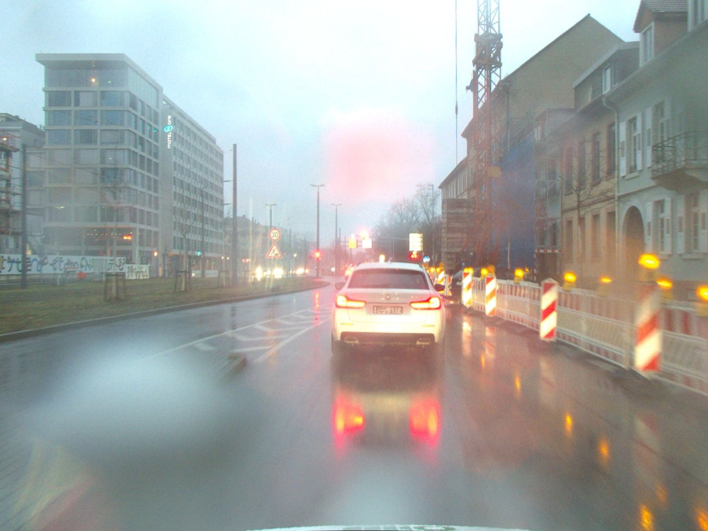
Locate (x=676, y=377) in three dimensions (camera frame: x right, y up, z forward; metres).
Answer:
(3.78, -1.25, 8.34)

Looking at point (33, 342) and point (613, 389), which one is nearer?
point (613, 389)

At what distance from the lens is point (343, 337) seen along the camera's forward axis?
10.4m

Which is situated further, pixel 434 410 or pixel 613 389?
pixel 434 410

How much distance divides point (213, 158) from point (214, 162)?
0.31 meters

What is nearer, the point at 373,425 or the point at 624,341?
the point at 624,341

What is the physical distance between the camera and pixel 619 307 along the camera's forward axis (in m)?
10.4

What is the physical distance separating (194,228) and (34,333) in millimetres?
20075

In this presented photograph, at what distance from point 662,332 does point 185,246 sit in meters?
30.4

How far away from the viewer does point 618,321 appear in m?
8.75

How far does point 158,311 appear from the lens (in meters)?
19.6

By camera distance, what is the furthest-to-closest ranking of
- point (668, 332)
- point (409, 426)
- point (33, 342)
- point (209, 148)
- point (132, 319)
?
point (209, 148) > point (132, 319) > point (33, 342) > point (409, 426) > point (668, 332)

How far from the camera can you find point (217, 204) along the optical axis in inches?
1316

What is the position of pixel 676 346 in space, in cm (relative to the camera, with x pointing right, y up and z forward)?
(364, -87, 803)

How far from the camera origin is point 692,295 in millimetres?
8388

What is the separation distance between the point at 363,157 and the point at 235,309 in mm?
24207

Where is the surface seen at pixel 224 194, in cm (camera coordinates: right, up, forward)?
(-603, 314, 3329)

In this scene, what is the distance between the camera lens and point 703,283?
7981 mm

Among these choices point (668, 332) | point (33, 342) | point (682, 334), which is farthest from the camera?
point (33, 342)

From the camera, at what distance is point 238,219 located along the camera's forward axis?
33.5m

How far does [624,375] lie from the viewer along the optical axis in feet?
28.5

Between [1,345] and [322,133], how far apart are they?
2296 centimetres

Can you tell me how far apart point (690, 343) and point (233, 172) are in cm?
2734
